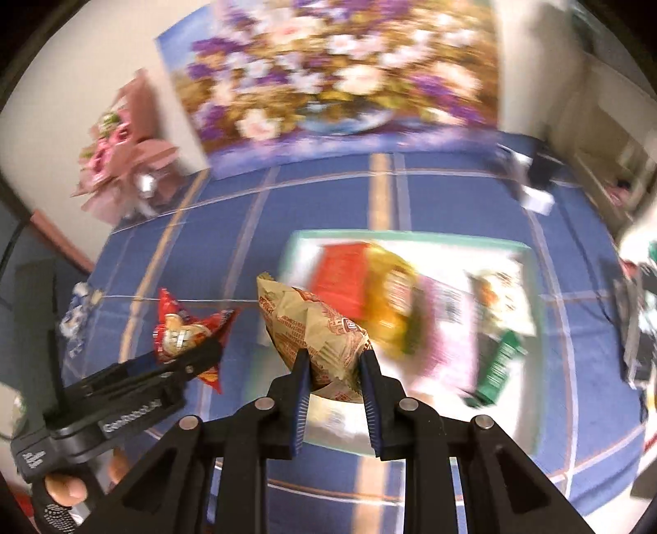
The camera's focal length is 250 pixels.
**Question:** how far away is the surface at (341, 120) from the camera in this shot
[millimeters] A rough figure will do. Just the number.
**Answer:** 370

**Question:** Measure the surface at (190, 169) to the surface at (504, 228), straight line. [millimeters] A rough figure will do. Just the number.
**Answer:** 722

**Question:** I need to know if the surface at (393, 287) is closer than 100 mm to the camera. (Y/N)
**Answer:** N.

